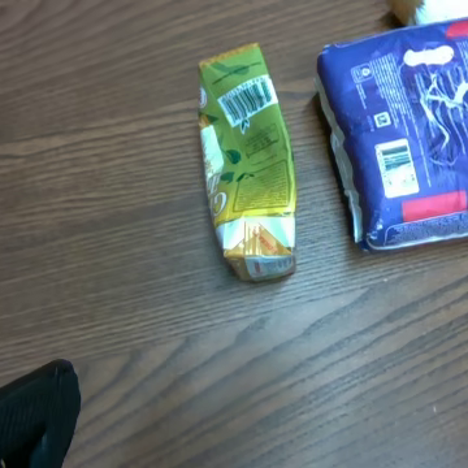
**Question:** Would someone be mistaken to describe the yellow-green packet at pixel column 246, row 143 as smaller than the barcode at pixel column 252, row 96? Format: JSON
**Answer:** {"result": "yes"}

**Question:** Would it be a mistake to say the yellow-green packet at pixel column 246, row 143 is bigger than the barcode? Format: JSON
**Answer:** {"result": "no"}

